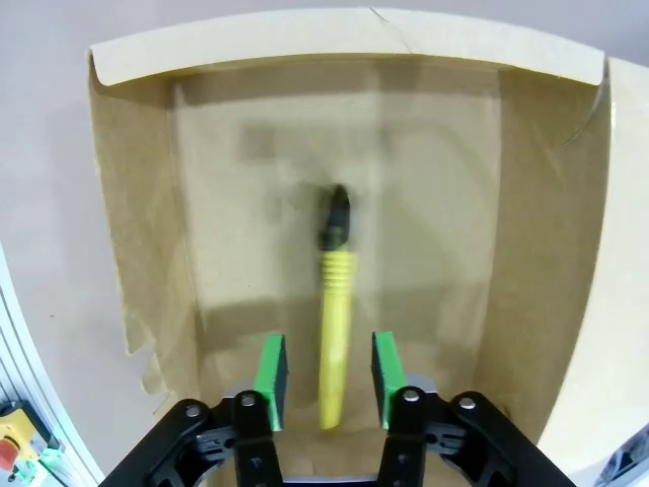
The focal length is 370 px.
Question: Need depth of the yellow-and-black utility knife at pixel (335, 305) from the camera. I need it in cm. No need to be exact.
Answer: 18 centimeters

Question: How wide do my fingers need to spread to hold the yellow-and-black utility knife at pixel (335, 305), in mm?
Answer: 16 millimeters

